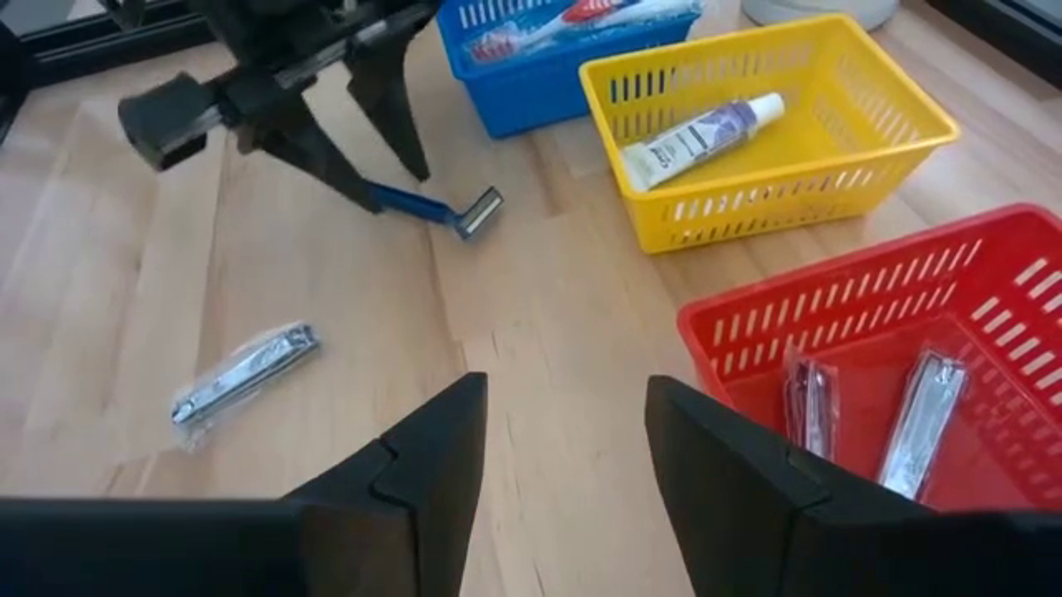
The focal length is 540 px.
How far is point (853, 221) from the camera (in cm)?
28.5
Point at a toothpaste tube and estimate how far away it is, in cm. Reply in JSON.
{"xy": [697, 136], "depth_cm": 31.4}
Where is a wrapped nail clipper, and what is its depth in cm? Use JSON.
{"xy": [246, 373], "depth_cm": 26.9}
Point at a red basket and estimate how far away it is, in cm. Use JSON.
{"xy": [930, 315], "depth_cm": 24.2}
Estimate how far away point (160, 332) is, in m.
0.304
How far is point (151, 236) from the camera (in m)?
0.353
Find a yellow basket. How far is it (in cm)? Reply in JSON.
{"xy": [780, 141], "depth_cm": 32.3}
